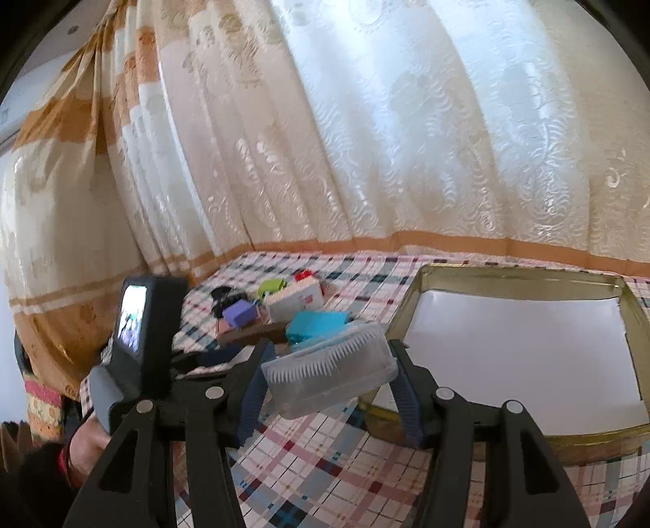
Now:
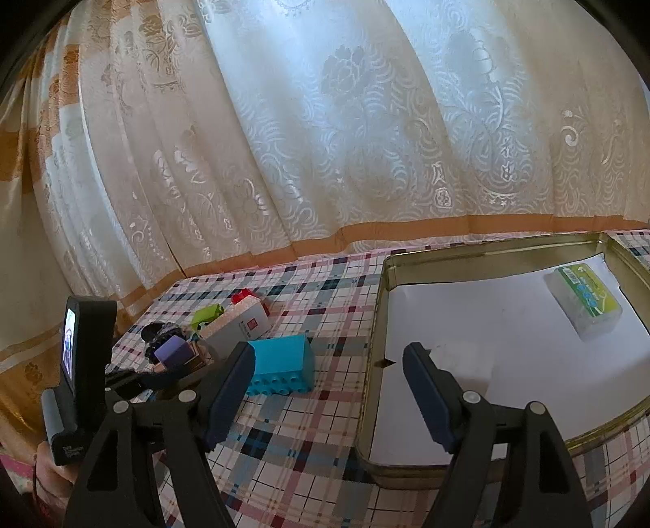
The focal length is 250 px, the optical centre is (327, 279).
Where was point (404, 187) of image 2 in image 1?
[453, 206]
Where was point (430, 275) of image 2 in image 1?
[456, 286]
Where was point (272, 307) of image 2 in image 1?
[327, 289]
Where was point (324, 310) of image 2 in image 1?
[368, 298]
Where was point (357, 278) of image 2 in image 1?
[401, 277]
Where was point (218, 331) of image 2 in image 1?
[280, 301]
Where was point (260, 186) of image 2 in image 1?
[331, 185]
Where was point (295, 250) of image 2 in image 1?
[355, 244]
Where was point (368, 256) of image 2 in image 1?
[415, 260]
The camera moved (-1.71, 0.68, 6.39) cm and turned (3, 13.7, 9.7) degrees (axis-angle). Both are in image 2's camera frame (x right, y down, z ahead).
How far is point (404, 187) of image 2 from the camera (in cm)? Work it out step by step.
Same point in image 1: (453, 206)
Lens distortion: too large to triangulate
Depth: about 31.4 cm
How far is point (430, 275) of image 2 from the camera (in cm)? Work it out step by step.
Same point in image 1: (456, 286)
Lens distortion: too large to triangulate
Depth: about 24.2 cm
